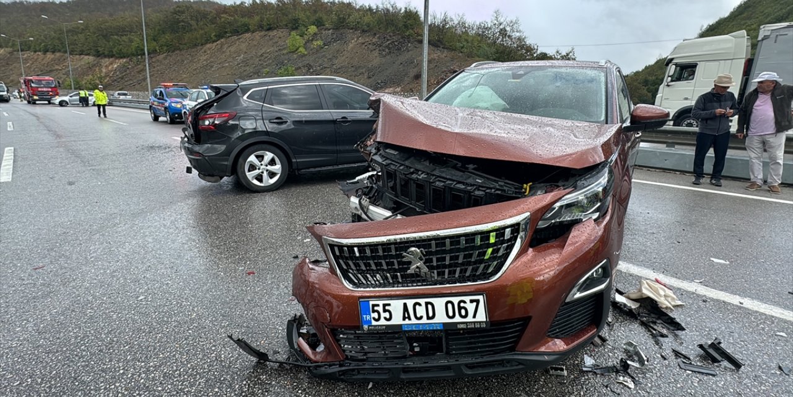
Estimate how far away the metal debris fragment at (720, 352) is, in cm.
226.2
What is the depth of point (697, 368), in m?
2.16
